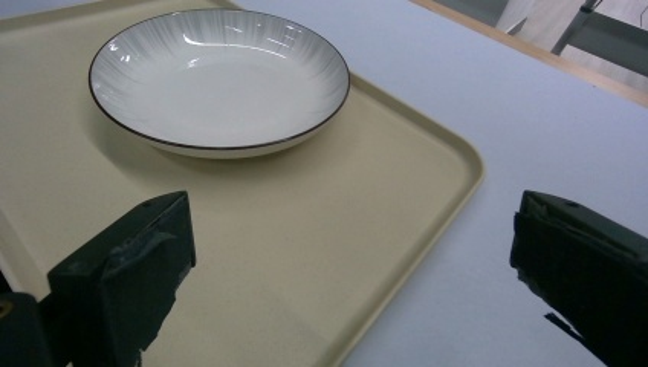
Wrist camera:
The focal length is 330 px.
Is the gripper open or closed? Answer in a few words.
It is open.
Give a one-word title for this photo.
Dish
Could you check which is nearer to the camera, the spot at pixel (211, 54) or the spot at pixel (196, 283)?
spot at pixel (196, 283)
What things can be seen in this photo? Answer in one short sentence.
A shallow dish with a dark rim sits on a beige tray on a pale table, with two dark gripper fingers in front.
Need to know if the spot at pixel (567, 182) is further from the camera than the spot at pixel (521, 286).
Yes.
